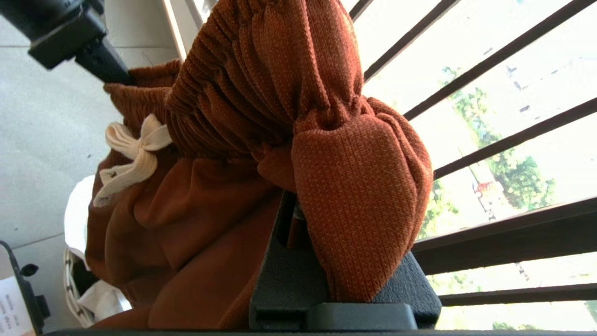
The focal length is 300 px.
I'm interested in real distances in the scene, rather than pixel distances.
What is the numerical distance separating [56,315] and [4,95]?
66.0cm

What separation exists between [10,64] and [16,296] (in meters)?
0.774

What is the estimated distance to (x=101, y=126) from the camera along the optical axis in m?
0.969

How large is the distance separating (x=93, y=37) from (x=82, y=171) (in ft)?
2.633

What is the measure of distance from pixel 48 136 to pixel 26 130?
0.055 metres

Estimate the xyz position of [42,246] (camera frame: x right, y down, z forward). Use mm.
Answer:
(-671, 198, 772)

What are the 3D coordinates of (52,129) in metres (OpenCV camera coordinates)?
(-0.752, -0.121, 0.900)

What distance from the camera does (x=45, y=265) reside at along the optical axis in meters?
0.757

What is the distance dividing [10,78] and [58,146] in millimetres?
269

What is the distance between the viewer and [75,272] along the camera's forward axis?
1.767 feet

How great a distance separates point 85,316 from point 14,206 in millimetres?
486

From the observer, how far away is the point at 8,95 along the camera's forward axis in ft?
2.917

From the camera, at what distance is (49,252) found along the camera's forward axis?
2.537 feet

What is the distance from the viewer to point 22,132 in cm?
86.2

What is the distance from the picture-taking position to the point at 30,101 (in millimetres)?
904

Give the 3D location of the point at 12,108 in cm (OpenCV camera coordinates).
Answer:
(-85.3, -18.3, 87.8)

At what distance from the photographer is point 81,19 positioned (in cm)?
24.3

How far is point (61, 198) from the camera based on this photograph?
836mm
